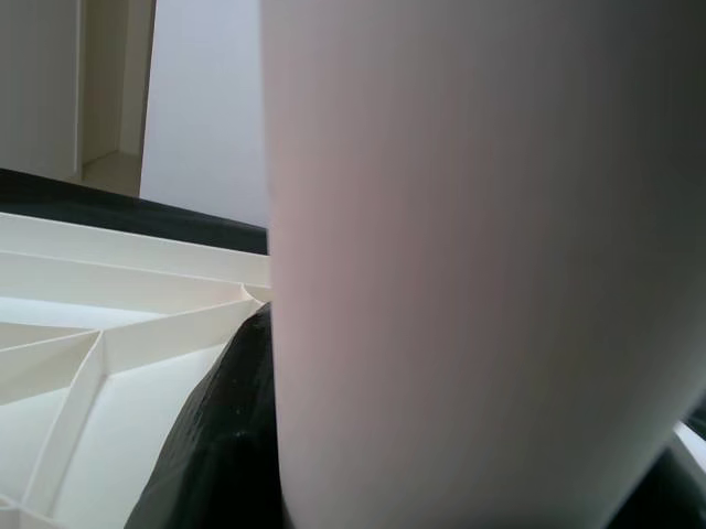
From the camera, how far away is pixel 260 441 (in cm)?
6.3

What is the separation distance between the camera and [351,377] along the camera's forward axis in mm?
60

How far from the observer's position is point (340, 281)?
5.7 centimetres

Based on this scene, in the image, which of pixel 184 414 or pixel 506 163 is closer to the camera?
pixel 506 163

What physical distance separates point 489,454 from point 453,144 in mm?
43

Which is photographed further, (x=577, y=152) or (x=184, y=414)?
(x=184, y=414)

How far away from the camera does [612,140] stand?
0.046 m

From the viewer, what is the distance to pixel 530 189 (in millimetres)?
47

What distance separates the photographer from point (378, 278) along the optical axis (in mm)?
55

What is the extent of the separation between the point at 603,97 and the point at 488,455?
47mm

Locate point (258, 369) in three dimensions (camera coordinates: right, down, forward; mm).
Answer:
(-15, 17, 69)

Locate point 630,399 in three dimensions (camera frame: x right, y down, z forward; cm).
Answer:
(3.6, 1.9, 5.9)

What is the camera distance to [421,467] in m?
0.063

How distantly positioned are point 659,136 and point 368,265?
0.033 meters

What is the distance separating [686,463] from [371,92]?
0.229 ft

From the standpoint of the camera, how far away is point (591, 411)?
5.9 cm

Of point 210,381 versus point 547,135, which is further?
point 210,381

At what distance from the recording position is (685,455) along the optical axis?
0.067 metres

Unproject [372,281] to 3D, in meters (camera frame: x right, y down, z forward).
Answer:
(0.002, 0.003, 0.055)
